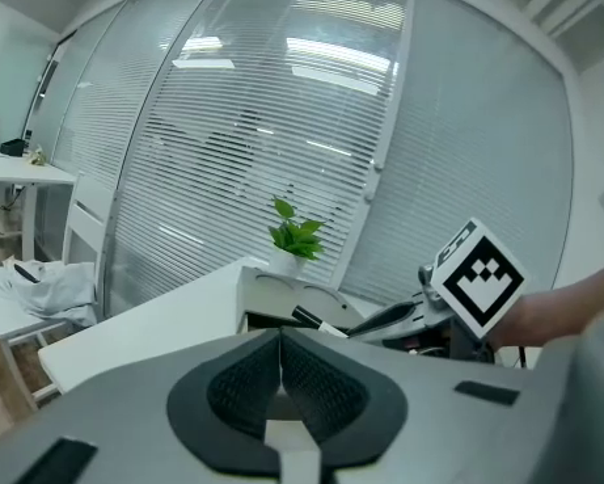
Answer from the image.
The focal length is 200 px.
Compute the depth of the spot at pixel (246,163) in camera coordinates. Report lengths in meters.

About 0.661 meters.

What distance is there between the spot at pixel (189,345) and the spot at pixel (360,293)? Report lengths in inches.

Best guess: 23.1 inches.

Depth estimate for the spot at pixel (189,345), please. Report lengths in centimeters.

Looks like 20.2 centimeters.

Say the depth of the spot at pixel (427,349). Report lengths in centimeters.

It's roughly 15.9 centimeters from the lens.

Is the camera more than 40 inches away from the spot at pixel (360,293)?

no

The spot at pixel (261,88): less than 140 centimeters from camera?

yes

